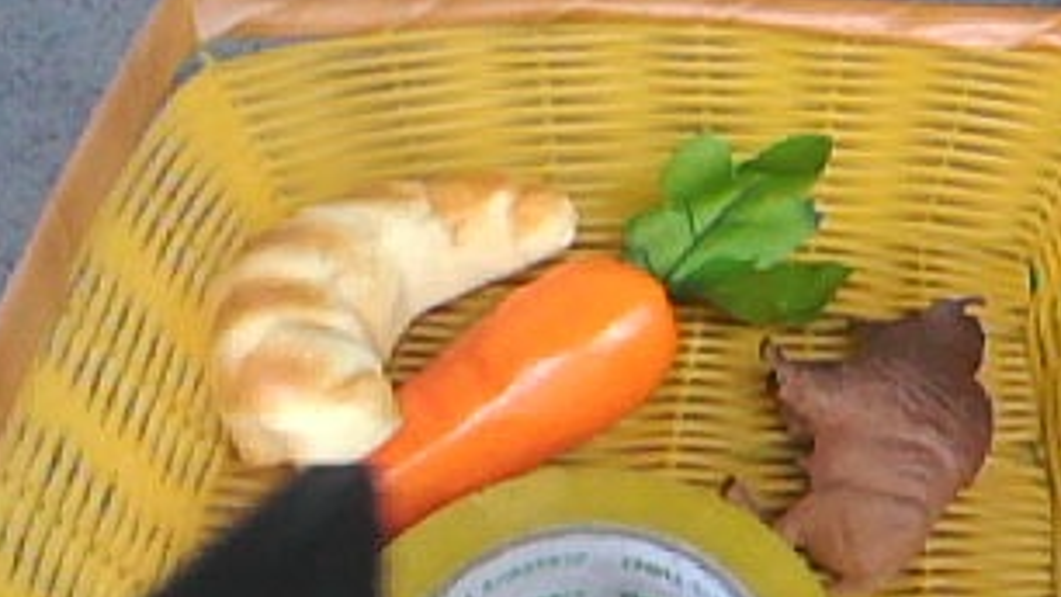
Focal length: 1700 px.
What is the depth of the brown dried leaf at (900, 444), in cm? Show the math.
Actual span ≈ 4.7 cm
Edge pixels: (802, 449), (993, 440)
Span in pixels = √((993 - 802)² + (449 - 440)²) = 191 px
Depth = focal length · actual span / span in pixels = 1700 · 4.7 / 191 = 41.8 cm
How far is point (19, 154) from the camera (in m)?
0.528
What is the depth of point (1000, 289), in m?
0.488
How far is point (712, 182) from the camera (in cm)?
45.6
